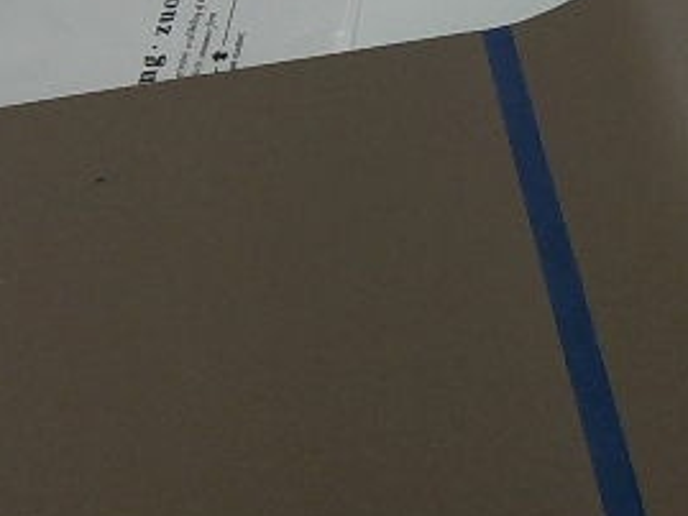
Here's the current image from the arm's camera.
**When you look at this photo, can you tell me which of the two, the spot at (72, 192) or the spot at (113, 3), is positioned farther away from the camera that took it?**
The spot at (113, 3).

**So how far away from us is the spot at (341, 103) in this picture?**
391 millimetres.

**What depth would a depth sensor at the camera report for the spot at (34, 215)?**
383 millimetres.

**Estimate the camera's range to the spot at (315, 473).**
319 millimetres.

